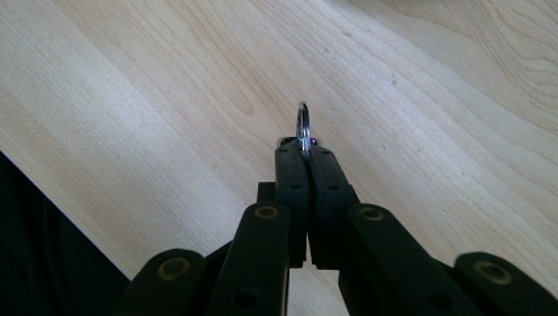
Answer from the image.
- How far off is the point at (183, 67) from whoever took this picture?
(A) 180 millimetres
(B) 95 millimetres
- (A) 180 millimetres
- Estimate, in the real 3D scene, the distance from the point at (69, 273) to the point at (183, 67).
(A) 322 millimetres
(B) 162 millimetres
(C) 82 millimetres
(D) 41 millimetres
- (B) 162 millimetres
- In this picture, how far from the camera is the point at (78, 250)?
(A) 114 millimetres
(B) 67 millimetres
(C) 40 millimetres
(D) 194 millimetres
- (D) 194 millimetres
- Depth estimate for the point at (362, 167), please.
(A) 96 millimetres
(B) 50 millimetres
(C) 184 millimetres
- (C) 184 millimetres
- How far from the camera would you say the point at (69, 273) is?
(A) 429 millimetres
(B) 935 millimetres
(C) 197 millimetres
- (C) 197 millimetres
